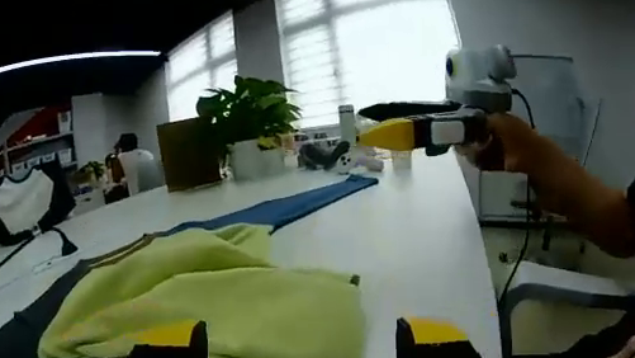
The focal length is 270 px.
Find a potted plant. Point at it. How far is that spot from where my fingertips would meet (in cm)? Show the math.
Where the fingertips would meet: at (299, 306), depth ≈ 12.4 cm
Potted plant: at (249, 117), depth ≈ 83.6 cm
Ahead = object depth − fingertip depth = 83.6 − 12.4 = 71.2 cm
Right of the fingertips ≈ -18.2 cm
Down from the fingertips ≈ -33.3 cm
Straight-line distance = √(ahead² + right² + down²) = √(71.2² + (-18.2)² + (-33.3)²) = 80.7 cm
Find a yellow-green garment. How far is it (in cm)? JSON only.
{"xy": [276, 320], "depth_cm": 14.2}
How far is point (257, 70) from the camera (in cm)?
266.6
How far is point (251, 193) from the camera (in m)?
0.627
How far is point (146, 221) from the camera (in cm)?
50.0
